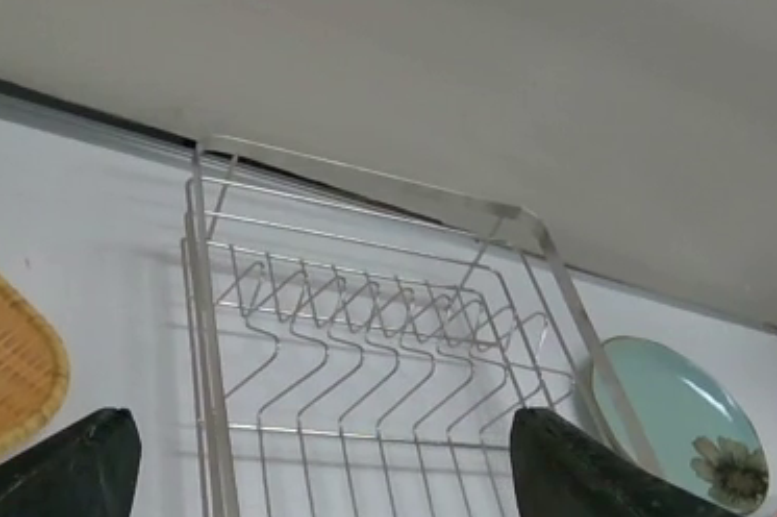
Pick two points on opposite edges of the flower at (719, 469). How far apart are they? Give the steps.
Real size ≈ 7.8 cm
Endpoints: (690, 460), (767, 486)
Size in pixels = √((767 - 690)² + (486 - 460)²) = 81 px
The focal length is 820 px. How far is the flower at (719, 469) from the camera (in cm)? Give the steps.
Depth = focal length × real size / size in pixels = 820 × 7.8 / 81 = 79.0 cm
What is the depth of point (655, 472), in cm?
61.3
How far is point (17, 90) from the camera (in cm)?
67.8
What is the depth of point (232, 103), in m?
0.714
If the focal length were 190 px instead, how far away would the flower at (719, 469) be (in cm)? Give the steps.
Depth = focal length × real size / size in pixels = 190 × 7.8 / 81 = 18.3 cm
